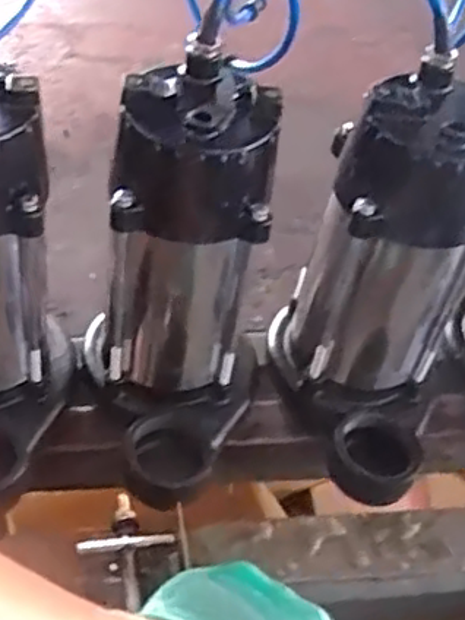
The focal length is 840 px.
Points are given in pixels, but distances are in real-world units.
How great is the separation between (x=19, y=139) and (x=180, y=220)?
0.094 metres

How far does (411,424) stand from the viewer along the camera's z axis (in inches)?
22.64

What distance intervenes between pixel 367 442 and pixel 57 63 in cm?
52.5

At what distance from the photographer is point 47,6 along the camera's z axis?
3.039ft

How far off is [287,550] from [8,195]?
0.276 m

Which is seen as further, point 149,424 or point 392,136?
point 149,424

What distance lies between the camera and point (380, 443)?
0.561 meters

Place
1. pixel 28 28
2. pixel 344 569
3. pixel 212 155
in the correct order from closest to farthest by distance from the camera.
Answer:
pixel 212 155
pixel 344 569
pixel 28 28

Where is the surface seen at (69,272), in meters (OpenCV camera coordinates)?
(-0.131, -0.030, 0.665)

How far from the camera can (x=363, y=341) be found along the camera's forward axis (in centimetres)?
58.2

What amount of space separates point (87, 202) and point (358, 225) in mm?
319

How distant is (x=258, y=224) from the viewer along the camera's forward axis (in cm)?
45.5

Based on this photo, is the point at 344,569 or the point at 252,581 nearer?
the point at 252,581

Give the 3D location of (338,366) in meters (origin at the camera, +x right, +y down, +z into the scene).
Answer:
(0.071, 0.038, 0.580)

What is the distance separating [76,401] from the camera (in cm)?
57.2

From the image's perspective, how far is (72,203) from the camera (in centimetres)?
72.0

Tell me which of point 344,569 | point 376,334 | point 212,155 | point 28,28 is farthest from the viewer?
point 28,28

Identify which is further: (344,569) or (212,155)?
(344,569)

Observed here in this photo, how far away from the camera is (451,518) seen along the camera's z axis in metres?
0.558

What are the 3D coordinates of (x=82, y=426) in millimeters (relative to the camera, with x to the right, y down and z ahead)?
(-102, 79, 565)

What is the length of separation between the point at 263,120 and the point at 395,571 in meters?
0.284

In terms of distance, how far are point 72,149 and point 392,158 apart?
391 mm

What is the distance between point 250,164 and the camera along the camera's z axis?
433 millimetres
